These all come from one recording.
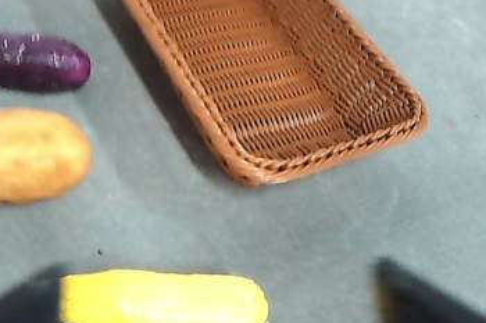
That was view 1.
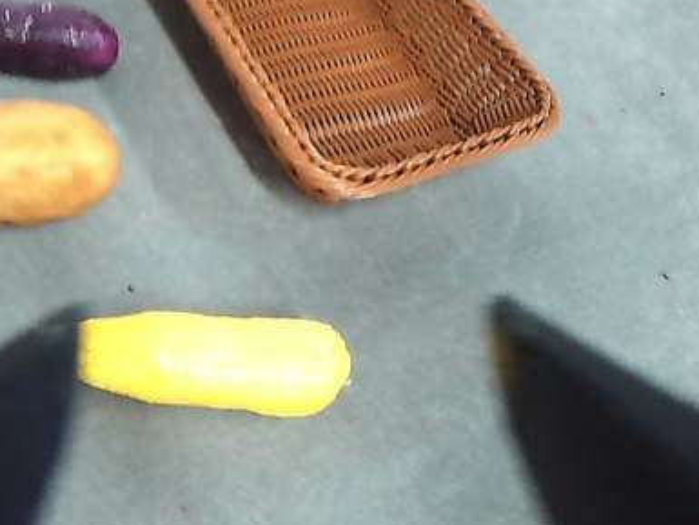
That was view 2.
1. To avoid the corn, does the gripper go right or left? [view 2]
Right
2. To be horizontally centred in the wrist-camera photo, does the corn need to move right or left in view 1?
Right
